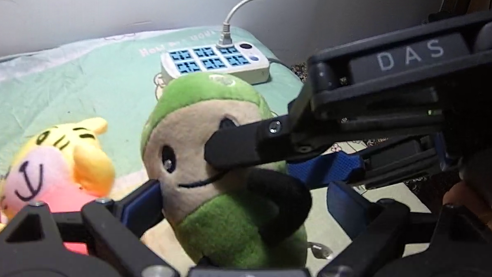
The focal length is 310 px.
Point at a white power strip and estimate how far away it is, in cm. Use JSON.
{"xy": [244, 60], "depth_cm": 48.3}
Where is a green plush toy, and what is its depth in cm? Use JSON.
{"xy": [244, 217], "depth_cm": 12.2}
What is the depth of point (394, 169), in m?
0.143
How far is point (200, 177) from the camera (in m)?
0.126
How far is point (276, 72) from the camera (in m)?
0.530
